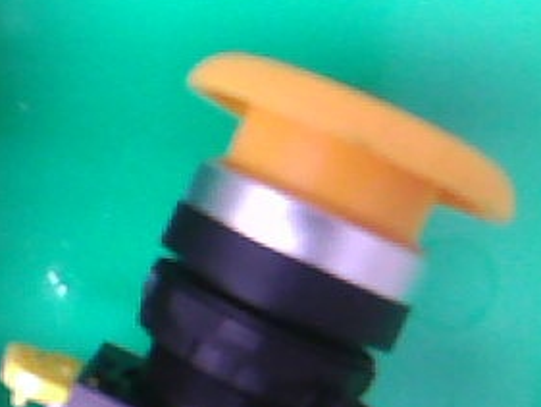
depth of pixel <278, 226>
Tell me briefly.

Roughly 3.8 inches from the viewpoint.

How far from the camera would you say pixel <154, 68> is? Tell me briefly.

5.9 inches, roughly.

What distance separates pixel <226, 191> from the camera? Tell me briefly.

Maybe 4.0 inches.

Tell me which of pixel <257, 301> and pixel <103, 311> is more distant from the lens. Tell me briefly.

Pixel <103, 311>, I'd say.

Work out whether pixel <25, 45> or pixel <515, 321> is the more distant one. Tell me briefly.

pixel <515, 321>

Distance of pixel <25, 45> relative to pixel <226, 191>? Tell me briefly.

It comes to 2.3 inches.

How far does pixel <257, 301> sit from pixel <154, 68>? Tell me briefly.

2.5 inches

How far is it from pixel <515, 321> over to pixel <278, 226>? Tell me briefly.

Straight line: 3.2 inches.

